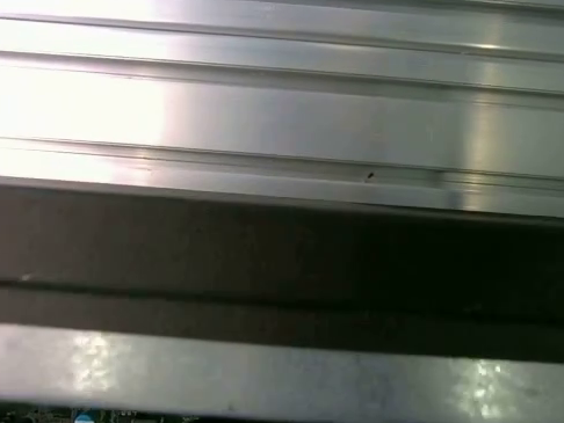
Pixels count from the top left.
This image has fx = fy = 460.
Q: Tell me how far into the scene the spot at pixel (x=88, y=14) sits, measured from the camera.
(A) 20.6 centimeters
(B) 10.0 centimeters
A: A
Q: What's the camera depth reading for the spot at pixel (x=114, y=87)?
(A) 21.0 centimeters
(B) 39.0 centimeters
(C) 11.3 centimeters
(D) 6.1 centimeters
A: A
Q: Say whether the spot at pixel (x=523, y=158) is located less than 14 centimeters from the camera that shot this.
(A) Yes
(B) No
A: B
